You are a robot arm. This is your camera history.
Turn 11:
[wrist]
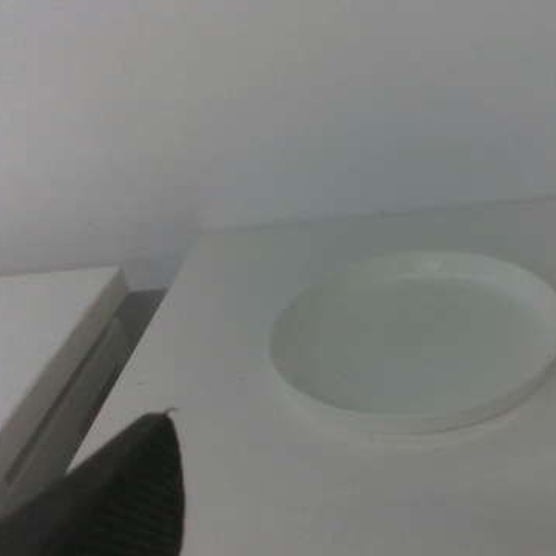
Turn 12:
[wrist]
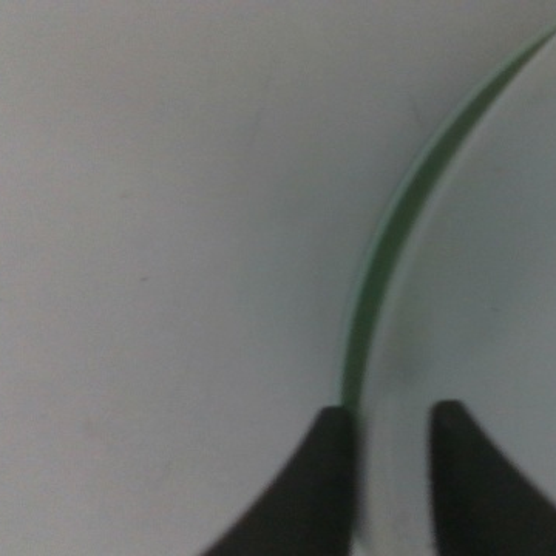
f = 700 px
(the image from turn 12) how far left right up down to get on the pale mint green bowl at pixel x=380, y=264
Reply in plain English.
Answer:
It needs 0.1 in left and 0.7 in up.
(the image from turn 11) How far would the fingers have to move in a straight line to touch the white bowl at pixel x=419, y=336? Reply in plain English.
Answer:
Looks like 13.2 in.
